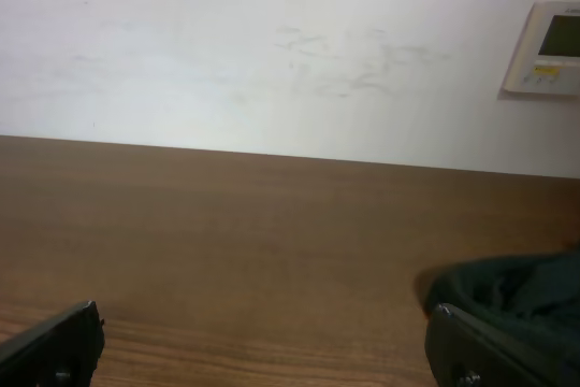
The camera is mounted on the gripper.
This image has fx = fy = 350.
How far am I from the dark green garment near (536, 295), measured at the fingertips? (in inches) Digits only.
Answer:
12.1
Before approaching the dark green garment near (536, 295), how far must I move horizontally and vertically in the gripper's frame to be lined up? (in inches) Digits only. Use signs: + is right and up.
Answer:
9.0, -5.1
